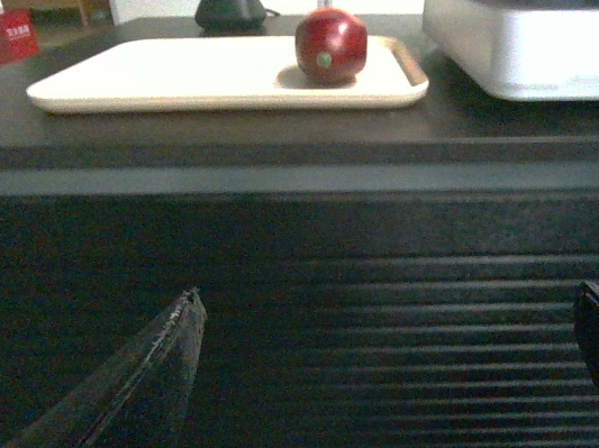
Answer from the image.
depth of the scale
I need it in centimetres. Roughly is fine.

28 cm

find the forward offset of the mango from the fingertips along the gripper's pointing direction
I need it in centimetres. Roughly is fine.

29 cm

Check whether the end effector's approach axis comes within 0.74 cm of the mango.

No

Is the scale located at the right of the gripper, in this picture?

Yes

